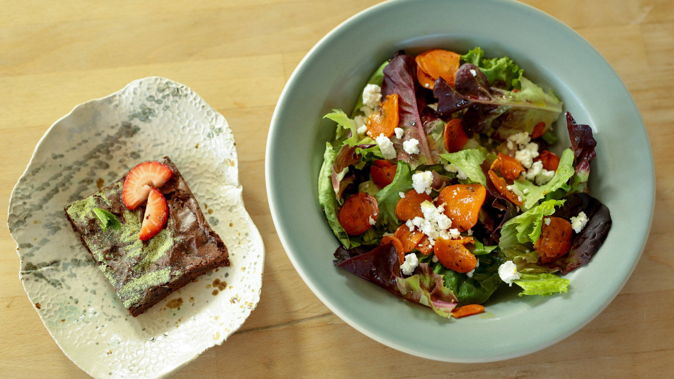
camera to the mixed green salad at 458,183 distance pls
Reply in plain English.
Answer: Relative to the camera, the mixed green salad at 458,183 sits at a depth of 0.284 metres.
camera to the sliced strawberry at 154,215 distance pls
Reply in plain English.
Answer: Relative to the camera, the sliced strawberry at 154,215 sits at a depth of 0.294 metres.
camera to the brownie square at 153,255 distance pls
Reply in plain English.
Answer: Relative to the camera, the brownie square at 153,255 sits at a depth of 0.292 metres.
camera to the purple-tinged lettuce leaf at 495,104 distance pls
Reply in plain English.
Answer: Relative to the camera, the purple-tinged lettuce leaf at 495,104 sits at a depth of 0.283 metres.
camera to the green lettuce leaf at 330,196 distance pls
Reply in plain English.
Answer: Relative to the camera, the green lettuce leaf at 330,196 sits at a depth of 0.266 metres.
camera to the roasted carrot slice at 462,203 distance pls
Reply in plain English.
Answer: Relative to the camera, the roasted carrot slice at 462,203 sits at a depth of 0.270 metres.
